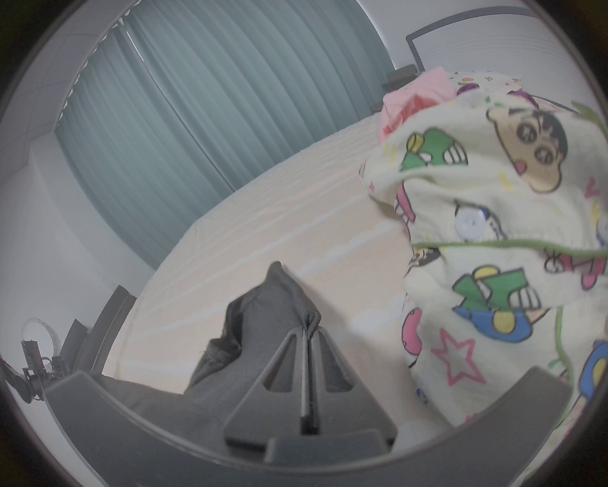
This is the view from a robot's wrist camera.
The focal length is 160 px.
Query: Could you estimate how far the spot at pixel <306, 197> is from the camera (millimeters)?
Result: The spot at pixel <306, 197> sits about 306 millimeters away.
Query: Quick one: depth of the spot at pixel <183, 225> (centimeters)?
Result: I'd estimate 144.9 centimeters.
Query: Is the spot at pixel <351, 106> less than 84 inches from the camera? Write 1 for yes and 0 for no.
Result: 1
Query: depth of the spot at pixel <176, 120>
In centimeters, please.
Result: 89.4 centimeters or so.
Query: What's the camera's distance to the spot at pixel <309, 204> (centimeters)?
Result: Looks like 27.6 centimeters.
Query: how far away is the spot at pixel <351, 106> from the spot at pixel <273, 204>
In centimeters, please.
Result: 128.6 centimeters or so.
